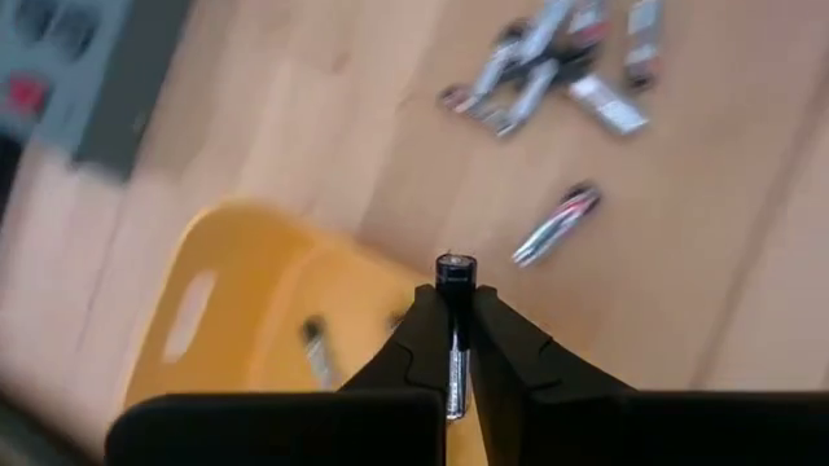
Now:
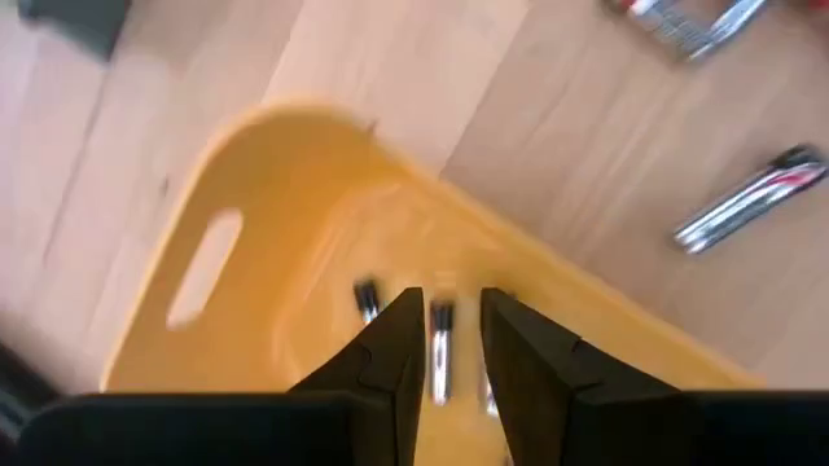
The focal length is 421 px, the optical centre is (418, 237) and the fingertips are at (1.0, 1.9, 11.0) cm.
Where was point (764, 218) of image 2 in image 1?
[572, 235]
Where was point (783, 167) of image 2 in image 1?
[571, 197]
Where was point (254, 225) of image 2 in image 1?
[223, 283]
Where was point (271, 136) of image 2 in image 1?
[223, 221]
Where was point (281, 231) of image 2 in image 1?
[245, 287]
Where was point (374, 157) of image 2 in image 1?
[296, 233]
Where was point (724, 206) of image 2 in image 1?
[541, 230]
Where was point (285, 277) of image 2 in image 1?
[253, 324]
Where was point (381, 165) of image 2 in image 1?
[302, 238]
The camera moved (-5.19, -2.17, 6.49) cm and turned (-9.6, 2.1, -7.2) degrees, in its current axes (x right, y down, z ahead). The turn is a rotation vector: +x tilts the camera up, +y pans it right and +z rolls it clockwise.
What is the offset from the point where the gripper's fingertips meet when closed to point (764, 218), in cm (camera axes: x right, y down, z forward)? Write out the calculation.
Same point in image 1: (572, 235)
Lens distortion: small
Without the rotation = (572, 235) rotated by (9.6, -2.1, 7.2) degrees = (560, 183)
Shift in x = 560 - 764 = -204 px
Pixels from centre = 560 - 418 = 142 px
Depth = (focal length * move right - pixels from centre * move ahead) / shift = (421 * (-5.19) - 142 * 6.49) / (-204) = (-2184.99 - 921.58) / (-204) = -3106.57 / (-204) = 15.2 cm
Right of the camera ~ 12.7 cm
Down from the camera ~ -0.7 cm
From the fingertips = (right, down, depth) - fingertips = (12.7, -0.7, 15.2) - (1.0, 1.9, 11.0) = (11.7, -2.6, 4.2) cm
Would the fingertips close on that exact spot? no
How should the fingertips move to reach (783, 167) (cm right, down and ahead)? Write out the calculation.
Same point in image 1: (571, 197)
Lens distortion: small
Without the rotation = (571, 197) rotated by (9.6, -2.1, 7.2) degrees = (566, 144)
Shift in x = 566 - 783 = -217 px
Pixels from centre = 566 - 418 = 148 px
Depth = (focal length * move right - pixels from centre * move ahead) / shift = (421 * (-5.19) - 148 * 6.49) / (-217) = (-2184.99 - 960.52) / (-217) = -3145.51 / (-217) = 14.5 cm
Right of the camera = (x - centre x) * depth / focal length = (783 - 418) * 14.5 / 421 = 12.6 cm
Down from the camera = (y - centre y) * depth / focal length = (167 - 237) * 14.5 / 421 = -2.4 cm
From the fingertips = (right, down, depth) - fingertips = (12.6, -2.4, 14.5) - (1.0, 1.9, 11.0) = (11.6, -4.3, 3.5) cm
Would the fingertips close on that exact spot? no
